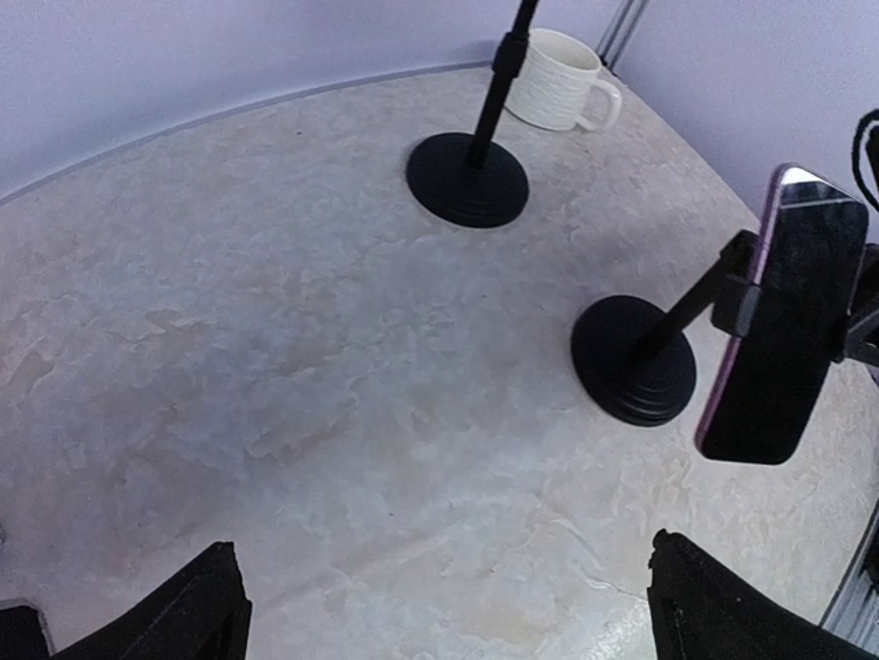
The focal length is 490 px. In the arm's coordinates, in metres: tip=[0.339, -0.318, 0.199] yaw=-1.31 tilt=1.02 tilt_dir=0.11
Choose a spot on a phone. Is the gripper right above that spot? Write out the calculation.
Phone: at (806, 257)
Going straight down, the gripper lands at: (370, 586)
Gap right in the picture ≈ 0.170 m
Gap up in the picture ≈ 0.113 m
Picture right, in the arm's axes = (cos(yaw), sin(yaw)) = (cos(-1.31), sin(-1.31)) = (0.258, -0.966)
Picture up, in the arm's axes = (-sin(yaw), cos(yaw)) = (0.966, 0.258)
Move = gap right * picture right + gap up * picture up = 0.170 * (0.258, -0.966) + 0.113 * (0.966, 0.258) = (0.153, -0.135) m
New position = tip + move = (0.339, -0.318) + (0.153, -0.135) = (0.492, -0.453) m
Length of the move = sqrt(0.153^2 + (-0.135)^2) = 0.204 m
Lined up (within 0.02 m)? 0.204 >= 0.02, so no
